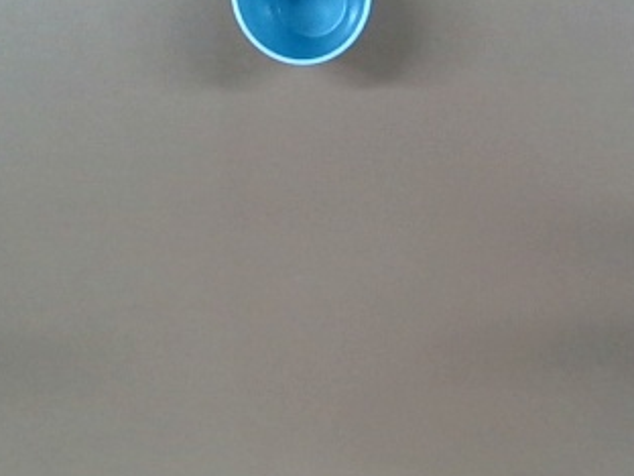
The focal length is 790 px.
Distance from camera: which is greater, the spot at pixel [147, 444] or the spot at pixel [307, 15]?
spot at pixel [147, 444]
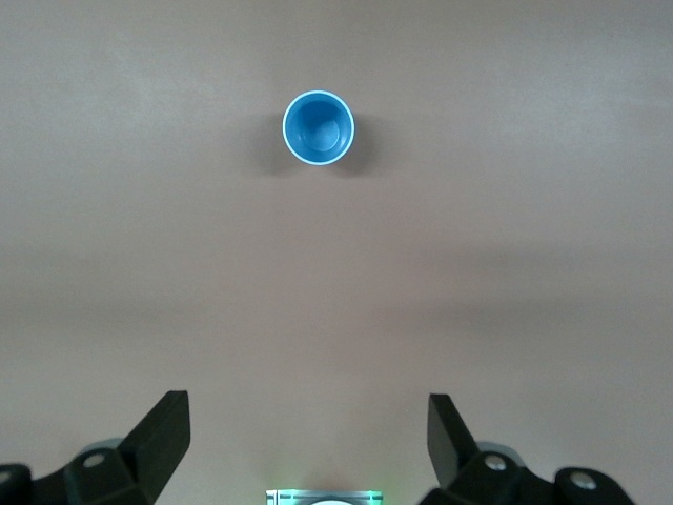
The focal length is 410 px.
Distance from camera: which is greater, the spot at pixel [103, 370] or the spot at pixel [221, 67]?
spot at pixel [103, 370]
